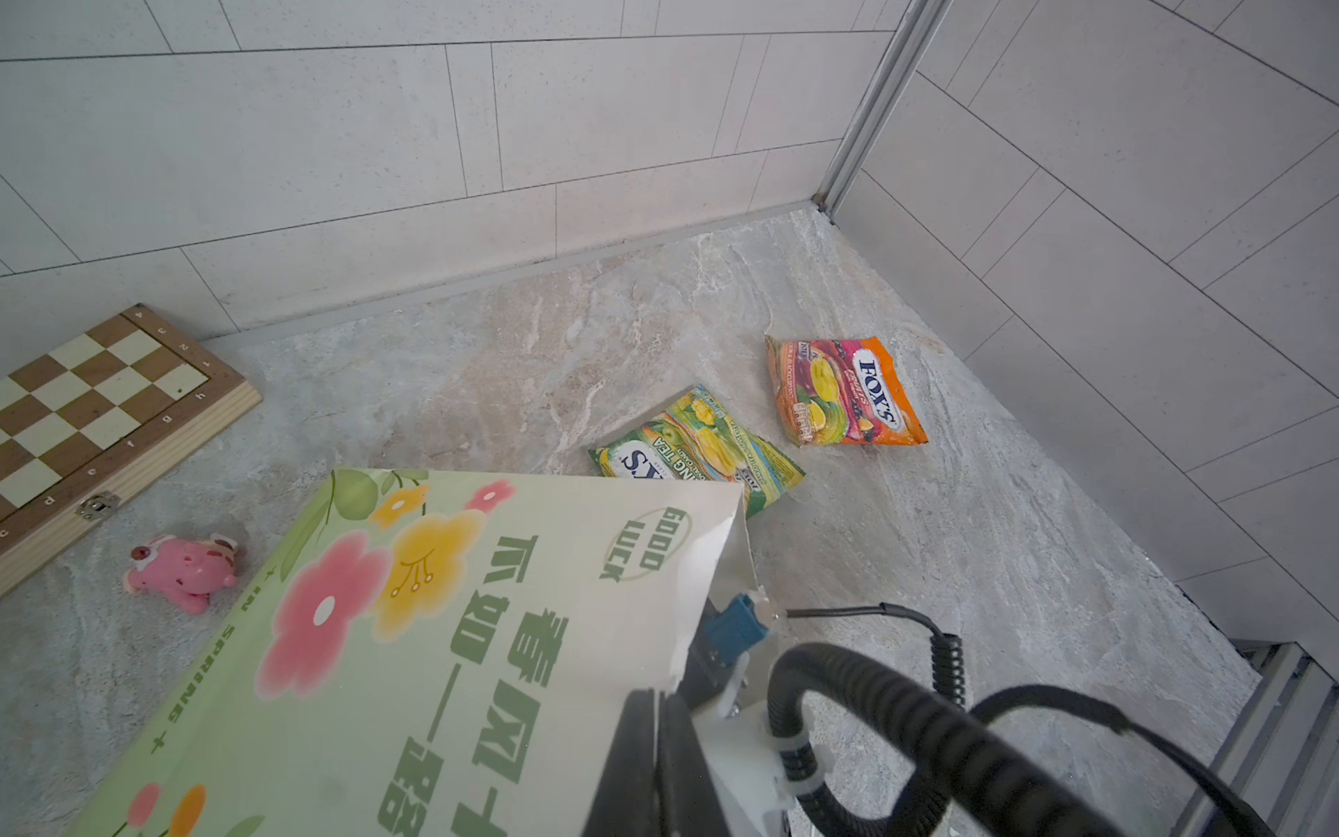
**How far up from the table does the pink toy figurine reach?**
3.5 cm

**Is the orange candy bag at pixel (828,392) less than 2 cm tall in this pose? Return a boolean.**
False

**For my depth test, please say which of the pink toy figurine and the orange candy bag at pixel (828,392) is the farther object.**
The orange candy bag

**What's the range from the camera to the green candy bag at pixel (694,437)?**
43.3 cm

